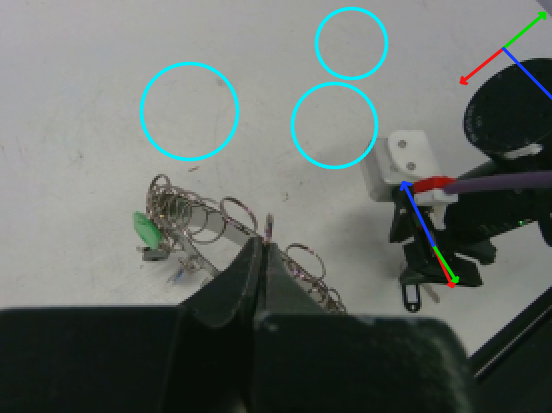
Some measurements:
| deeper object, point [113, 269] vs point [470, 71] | point [470, 71] |
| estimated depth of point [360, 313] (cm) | 37.5 |
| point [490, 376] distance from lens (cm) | 38.0 |
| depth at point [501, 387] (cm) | 37.7 |
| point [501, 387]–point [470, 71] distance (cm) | 44.8 |
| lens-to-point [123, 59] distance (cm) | 42.5 |
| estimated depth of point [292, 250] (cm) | 38.4 |
